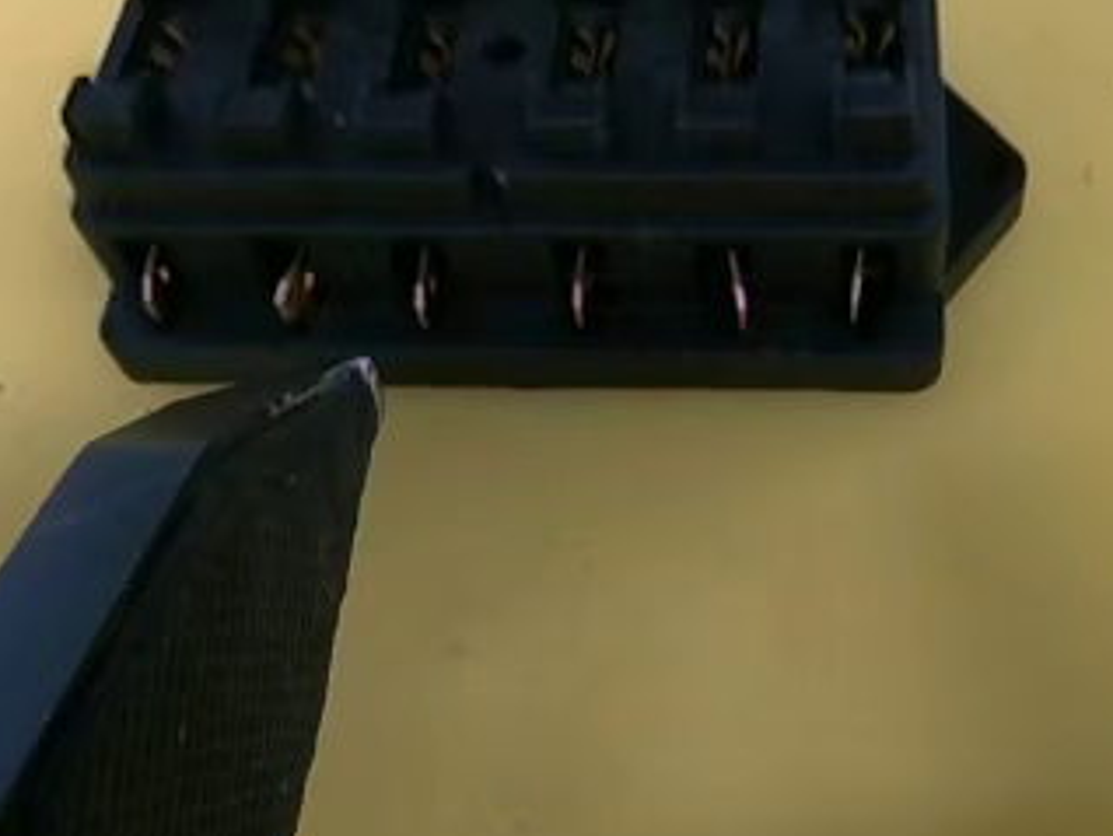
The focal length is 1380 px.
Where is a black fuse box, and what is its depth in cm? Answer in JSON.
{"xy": [589, 159], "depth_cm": 14.0}
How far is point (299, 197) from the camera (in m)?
0.144
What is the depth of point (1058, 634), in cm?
13.3
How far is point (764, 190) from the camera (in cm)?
13.7
